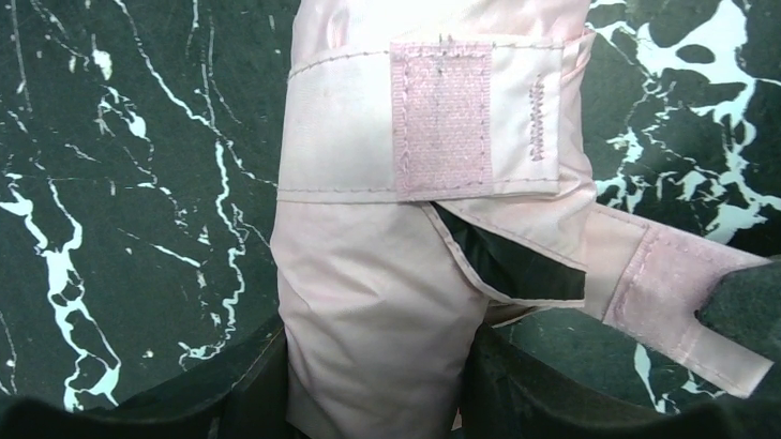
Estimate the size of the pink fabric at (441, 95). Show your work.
Real span ≈ 2.9 cm
Opposite edges: (440, 41), (445, 197)
Span in pixels = √((445 − 440)² + (197 − 41)²) = 156 px
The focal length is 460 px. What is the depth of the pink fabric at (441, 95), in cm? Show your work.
Distance = focal length × real span / span in pixels = 460 × 2.9 / 156 = 8.6 cm
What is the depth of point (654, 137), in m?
0.132
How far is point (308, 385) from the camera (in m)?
0.107
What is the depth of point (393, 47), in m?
0.087
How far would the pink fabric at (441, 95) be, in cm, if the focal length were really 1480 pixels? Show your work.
Distance = focal length × real span / span in pixels = 1480 × 2.9 / 156 = 27.5 cm
